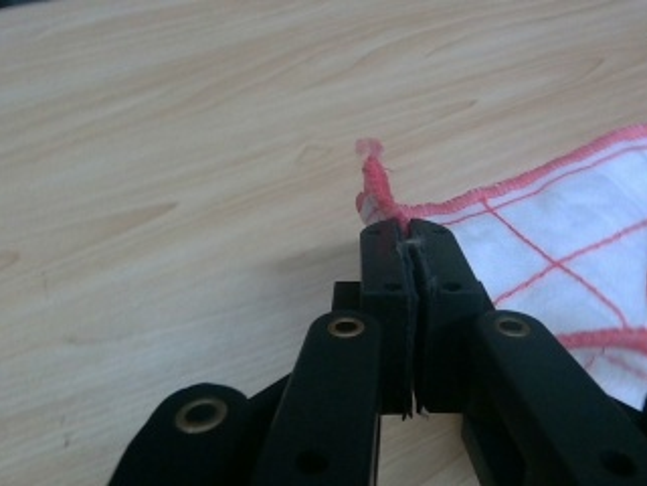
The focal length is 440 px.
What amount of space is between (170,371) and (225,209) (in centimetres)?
8.0

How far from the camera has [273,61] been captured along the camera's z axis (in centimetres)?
27.7

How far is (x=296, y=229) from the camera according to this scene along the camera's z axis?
8.47 inches

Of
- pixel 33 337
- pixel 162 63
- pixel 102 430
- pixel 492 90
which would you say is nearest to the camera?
pixel 102 430

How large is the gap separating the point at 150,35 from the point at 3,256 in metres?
0.17

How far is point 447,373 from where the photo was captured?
0.08 m

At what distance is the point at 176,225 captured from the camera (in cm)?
21.9

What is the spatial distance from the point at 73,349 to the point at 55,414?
0.03 metres

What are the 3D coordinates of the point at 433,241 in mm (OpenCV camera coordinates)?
(26, 0, 100)

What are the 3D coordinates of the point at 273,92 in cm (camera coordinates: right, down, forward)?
(-2.9, -8.9, 26.3)

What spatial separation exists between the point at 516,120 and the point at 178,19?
0.23m

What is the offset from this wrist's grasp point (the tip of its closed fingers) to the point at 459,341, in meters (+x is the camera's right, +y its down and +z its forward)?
(0.006, 0.011, -0.033)

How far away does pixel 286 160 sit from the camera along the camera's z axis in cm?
23.7

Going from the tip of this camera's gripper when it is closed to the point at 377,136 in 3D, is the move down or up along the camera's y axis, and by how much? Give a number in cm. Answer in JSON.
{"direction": "up", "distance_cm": 6.7}

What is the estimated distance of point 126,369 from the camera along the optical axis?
186mm

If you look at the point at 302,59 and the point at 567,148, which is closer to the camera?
the point at 567,148

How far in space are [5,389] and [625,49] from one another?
0.39 metres

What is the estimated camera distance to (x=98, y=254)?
0.21 meters

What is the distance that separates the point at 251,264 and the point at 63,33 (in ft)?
0.71

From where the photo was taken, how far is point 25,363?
0.19m

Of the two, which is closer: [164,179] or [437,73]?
[164,179]

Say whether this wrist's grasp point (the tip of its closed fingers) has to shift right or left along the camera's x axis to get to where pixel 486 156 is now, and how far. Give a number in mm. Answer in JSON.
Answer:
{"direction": "right", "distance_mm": 69}

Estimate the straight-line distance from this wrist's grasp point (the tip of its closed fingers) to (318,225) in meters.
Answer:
0.11

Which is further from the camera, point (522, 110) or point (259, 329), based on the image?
point (522, 110)

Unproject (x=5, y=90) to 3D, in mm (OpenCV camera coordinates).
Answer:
(-184, -89, 271)

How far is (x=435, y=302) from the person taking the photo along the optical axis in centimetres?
7.9

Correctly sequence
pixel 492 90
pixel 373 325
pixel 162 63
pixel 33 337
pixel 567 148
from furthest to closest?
pixel 162 63, pixel 492 90, pixel 567 148, pixel 33 337, pixel 373 325
